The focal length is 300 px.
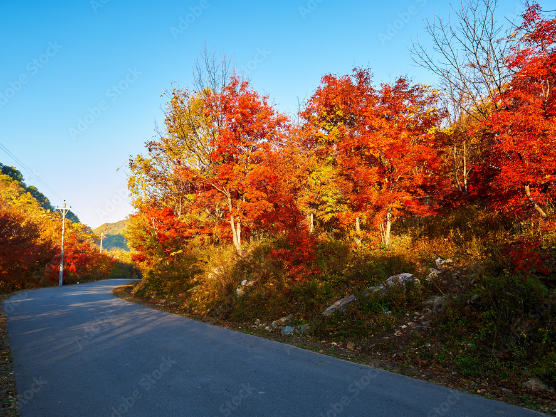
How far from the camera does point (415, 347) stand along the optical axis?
6.09 m

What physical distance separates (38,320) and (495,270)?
43.1 ft

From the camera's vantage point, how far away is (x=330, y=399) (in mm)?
4191

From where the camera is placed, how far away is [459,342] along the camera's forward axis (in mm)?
5728

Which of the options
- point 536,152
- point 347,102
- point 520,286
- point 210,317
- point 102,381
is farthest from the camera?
point 347,102

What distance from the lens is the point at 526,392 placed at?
14.6 ft

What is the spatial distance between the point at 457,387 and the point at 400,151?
26.8 ft

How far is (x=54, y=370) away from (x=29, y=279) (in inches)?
1091

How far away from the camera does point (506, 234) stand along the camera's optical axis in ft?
26.9

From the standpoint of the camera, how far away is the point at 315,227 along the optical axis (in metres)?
16.4

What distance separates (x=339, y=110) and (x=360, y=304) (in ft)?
38.4

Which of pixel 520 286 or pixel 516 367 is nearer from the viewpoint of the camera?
pixel 516 367

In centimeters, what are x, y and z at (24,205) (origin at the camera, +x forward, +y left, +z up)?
(4343, 3824, 49)

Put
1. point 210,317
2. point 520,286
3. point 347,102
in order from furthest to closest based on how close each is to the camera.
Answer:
point 347,102
point 210,317
point 520,286

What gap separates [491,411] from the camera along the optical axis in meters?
3.95

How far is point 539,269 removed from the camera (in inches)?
239

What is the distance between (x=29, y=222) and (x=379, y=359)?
31584 mm

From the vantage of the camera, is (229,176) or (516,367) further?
(229,176)

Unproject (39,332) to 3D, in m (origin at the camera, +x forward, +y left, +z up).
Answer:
(7.80, 6.44, -3.33)

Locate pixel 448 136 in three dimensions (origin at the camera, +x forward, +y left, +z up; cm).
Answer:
(1390, -787, 334)

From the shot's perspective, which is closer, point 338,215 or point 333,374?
point 333,374

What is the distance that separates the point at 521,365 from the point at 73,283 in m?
41.6

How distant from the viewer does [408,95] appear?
12798 mm
